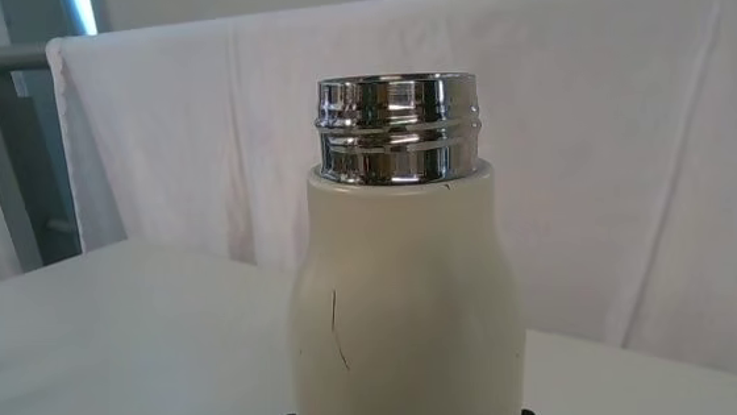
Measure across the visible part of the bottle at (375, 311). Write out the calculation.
Real size ≈ 5.8 cm
Edges: (291, 315), (519, 306)
Size in pixels = √((519 − 291)² + (315 − 306)²) = 228 px
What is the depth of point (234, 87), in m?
0.681
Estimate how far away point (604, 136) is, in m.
0.454
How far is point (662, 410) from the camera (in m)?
0.381
